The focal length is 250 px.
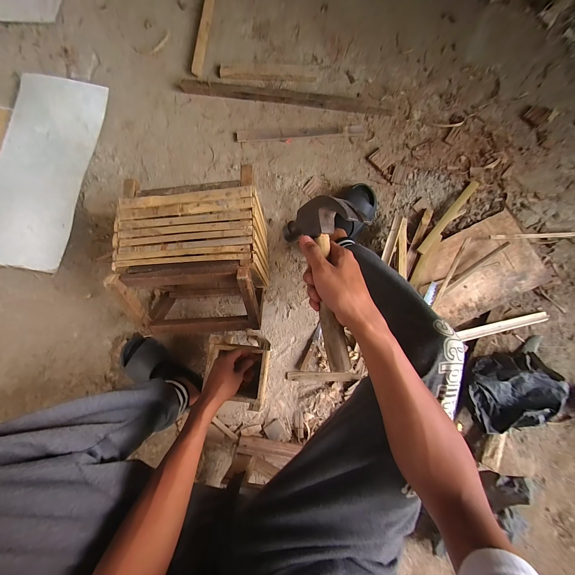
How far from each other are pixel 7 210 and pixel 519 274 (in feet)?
4.83

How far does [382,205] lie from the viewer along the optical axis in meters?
0.73

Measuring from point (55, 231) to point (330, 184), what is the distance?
0.82m

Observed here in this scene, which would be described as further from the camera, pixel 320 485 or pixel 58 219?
pixel 58 219

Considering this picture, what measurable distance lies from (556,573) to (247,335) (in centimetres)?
97.4

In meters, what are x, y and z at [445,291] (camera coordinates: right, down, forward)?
(0.430, 0.010, 0.670)

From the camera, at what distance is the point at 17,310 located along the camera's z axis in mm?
715

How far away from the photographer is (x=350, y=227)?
680mm

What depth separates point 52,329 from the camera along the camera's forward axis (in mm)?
703

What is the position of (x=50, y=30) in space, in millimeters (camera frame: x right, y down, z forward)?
(-815, -883, 844)

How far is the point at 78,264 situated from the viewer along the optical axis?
732 millimetres

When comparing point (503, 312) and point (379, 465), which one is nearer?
point (379, 465)

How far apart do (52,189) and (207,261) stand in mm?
636

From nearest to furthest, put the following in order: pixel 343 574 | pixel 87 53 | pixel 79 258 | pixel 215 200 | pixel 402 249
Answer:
pixel 343 574, pixel 215 200, pixel 402 249, pixel 79 258, pixel 87 53

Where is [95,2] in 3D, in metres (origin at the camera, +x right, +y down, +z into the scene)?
(-0.674, -1.000, 0.864)

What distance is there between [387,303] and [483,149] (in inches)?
28.86

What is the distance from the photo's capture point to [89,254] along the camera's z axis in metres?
0.74

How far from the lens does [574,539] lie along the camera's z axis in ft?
2.03

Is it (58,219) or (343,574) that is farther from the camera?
(58,219)

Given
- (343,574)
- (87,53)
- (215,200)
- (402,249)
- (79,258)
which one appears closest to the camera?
(343,574)

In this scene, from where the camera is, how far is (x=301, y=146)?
757 millimetres

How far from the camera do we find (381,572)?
1.045 ft

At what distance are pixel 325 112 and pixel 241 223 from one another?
54.6 centimetres
